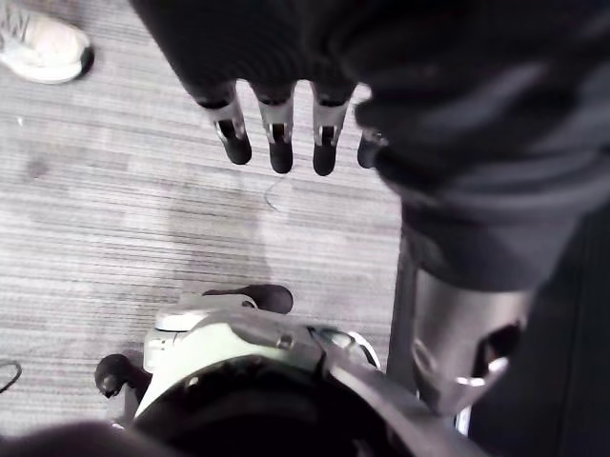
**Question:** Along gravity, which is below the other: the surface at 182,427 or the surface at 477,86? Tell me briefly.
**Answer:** The one that's lower is the surface at 182,427.

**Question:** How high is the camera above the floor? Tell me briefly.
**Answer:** The camera is 60.9cm above the floor.

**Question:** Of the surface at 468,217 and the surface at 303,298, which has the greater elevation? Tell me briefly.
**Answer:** The one that's higher is the surface at 468,217.

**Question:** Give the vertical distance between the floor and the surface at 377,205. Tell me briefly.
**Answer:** The surface at 377,205 is 0.0cm above the floor.

